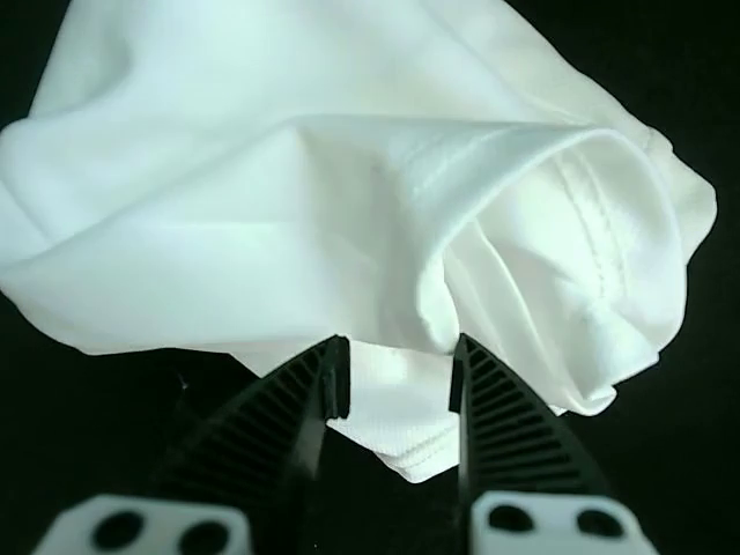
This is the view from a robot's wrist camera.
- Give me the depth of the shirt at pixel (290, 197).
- 0.165 meters
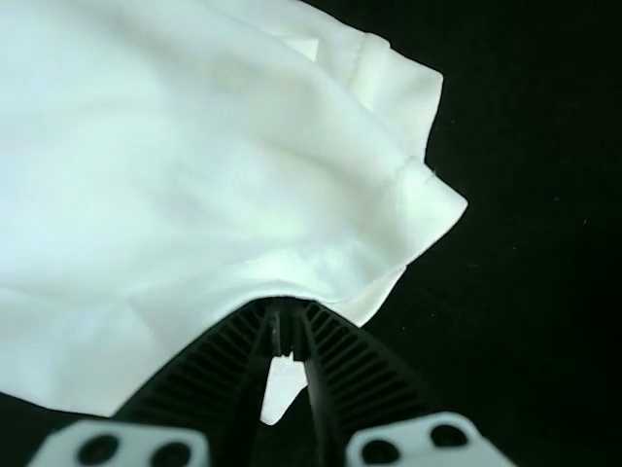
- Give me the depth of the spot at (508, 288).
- 0.181 meters
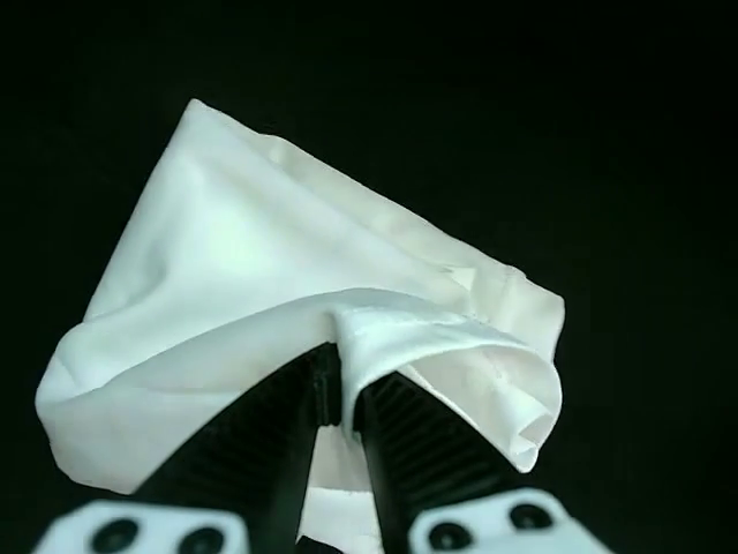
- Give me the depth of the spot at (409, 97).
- 0.225 meters
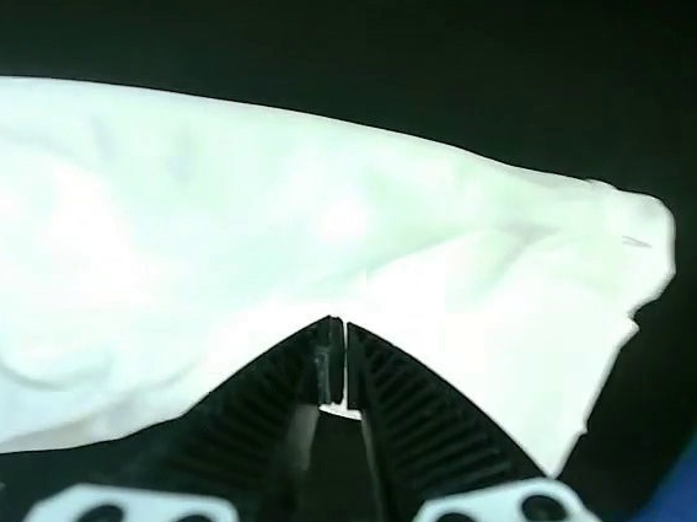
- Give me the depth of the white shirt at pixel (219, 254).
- 0.216 meters
